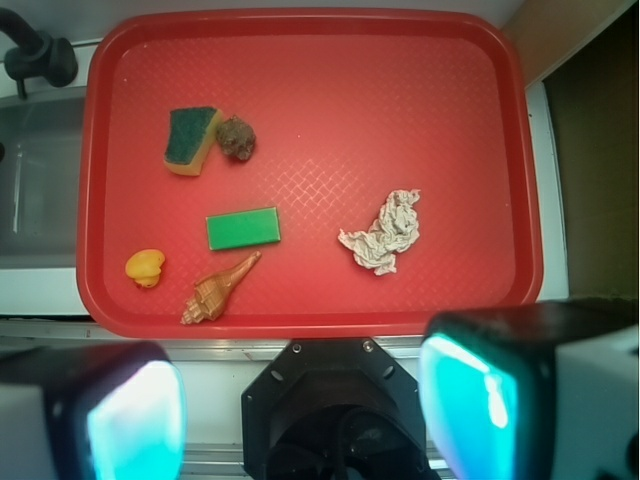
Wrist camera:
How far is the spot at (377, 137) located from the tan spiral seashell at (219, 292) (meters)? Not visible? Then just say "absent". 0.194 meters
Give the pixel coordinates of the small glossy yellow rubber duck. Not visible? Then just say "absent". (145, 267)
Let me know the depth of the big red plastic tray at (506, 150). I need it in meters. Not visible? Then just say "absent". 0.295 meters
